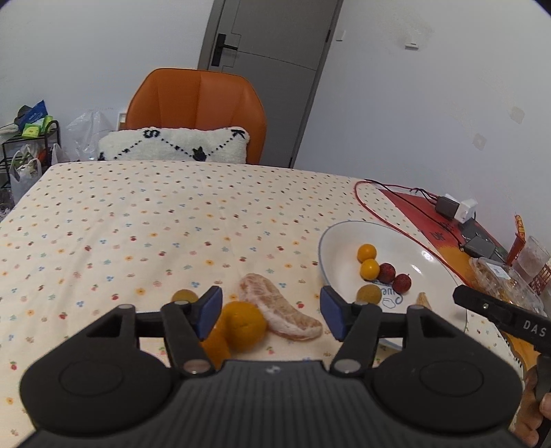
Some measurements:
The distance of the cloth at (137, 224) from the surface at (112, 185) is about 5 inches.
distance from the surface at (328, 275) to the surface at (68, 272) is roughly 10 inches
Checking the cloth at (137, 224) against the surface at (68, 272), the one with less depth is the surface at (68, 272).
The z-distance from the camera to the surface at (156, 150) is 25 inches.
